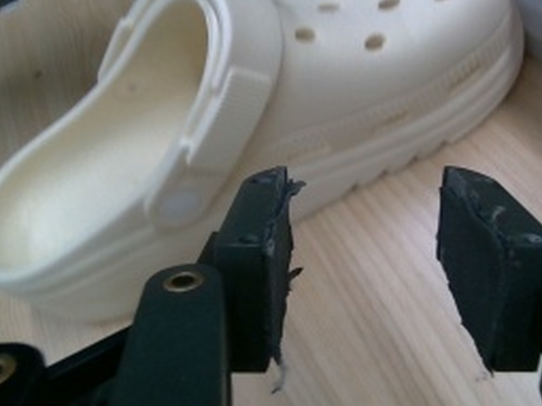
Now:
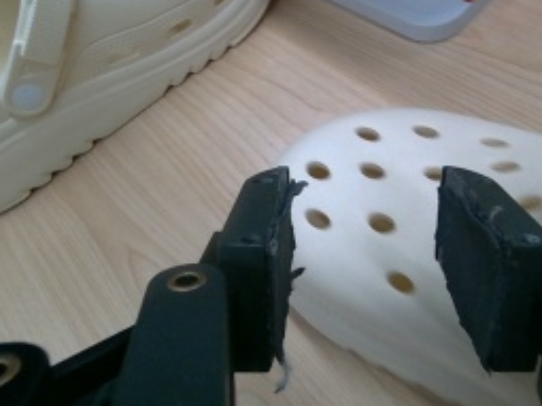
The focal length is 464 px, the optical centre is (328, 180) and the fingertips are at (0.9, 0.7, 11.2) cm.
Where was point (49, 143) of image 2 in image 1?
[188, 251]
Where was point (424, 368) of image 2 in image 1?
out of view
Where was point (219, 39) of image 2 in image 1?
[437, 135]
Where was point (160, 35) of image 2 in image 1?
[365, 127]
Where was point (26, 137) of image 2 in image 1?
[163, 247]
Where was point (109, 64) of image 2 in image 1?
[290, 160]
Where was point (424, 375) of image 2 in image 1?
out of view
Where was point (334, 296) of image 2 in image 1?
out of view
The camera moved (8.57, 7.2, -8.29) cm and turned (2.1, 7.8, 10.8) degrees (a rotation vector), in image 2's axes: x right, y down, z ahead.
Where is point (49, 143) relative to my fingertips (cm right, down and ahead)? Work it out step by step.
Same point in image 1: (188, 251)
Lens distortion: small
With the camera's turn undone = (188, 251) rotated by (-2.1, -7.8, -10.8) degrees = (133, 305)
Parallax in y = 305 - 143 = 162 px
Pixels from centre = 305 - 180 = 125 px
Depth = (focal length × move down - pixels from centre × move ahead) / parallax = (464 × 7.2 - 125 × (-8.29)) / 162 = (3340.8 - (-1036.25)) / 162 = 4377.05 / 162 = 27.0 cm
Right of the camera ≈ -16.4 cm
Down from the camera ≈ -2.2 cm
Offset = (right, down, depth) - fingertips = (-16.4, -2.2, 27.0) - (0.9, 0.7, 11.2) = (-17.3, -2.9, 15.8) cm
Between the fingers? no
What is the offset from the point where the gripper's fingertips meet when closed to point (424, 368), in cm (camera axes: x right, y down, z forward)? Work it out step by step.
Same point in image 1: out of view, so can't triangulate
Depth ≈ 16.6 cm
Right of the camera = (x - centre x) × depth / focal length = (424 - 328) × 16.6 / 464 = 3.4 cm
Down from the camera = (y - centre y) × depth / focal length = (368 - 180) × 16.6 / 464 = 6.7 cm
Offset = (right, down, depth) - fingertips = (3.4, 6.7, 16.6) - (0.9, 0.7, 11.2) = (2.5, 6.0, 5.4) cm
Between the fingers? no
